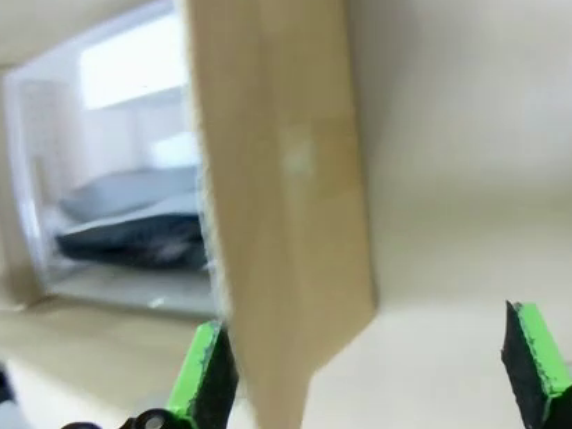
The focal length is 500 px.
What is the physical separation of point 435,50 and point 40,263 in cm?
41.8

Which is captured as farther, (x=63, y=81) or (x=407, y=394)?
(x=63, y=81)

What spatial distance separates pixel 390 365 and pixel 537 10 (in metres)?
0.27

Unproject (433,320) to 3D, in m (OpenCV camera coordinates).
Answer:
(0.104, 0.075, 0.341)

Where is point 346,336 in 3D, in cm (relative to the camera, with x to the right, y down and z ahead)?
(3.9, 8.0, 32.3)

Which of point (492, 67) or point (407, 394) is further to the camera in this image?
point (407, 394)

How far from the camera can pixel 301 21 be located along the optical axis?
0.27m

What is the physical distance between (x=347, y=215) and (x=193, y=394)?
0.22 meters

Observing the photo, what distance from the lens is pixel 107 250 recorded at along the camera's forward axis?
35.8 centimetres

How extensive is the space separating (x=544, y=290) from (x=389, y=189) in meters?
0.13

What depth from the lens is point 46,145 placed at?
49.2cm

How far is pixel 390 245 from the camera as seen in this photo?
13.68 inches

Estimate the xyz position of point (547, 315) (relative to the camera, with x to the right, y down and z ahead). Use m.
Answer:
(0.170, 0.068, 0.295)

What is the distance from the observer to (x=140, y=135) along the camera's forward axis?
17.71 inches

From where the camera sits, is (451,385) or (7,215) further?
(7,215)

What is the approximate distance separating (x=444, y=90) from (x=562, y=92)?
7.6 centimetres

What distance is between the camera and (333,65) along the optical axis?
1.021 ft

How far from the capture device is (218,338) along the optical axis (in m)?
0.14

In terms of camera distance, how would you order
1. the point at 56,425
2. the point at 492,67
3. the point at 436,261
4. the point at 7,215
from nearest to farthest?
the point at 492,67
the point at 436,261
the point at 7,215
the point at 56,425

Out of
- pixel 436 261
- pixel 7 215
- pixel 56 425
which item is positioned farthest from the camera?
pixel 56 425

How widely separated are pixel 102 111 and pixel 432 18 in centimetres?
32.7

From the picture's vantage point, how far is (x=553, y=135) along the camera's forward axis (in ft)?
0.89

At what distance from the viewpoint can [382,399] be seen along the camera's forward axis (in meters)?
0.38
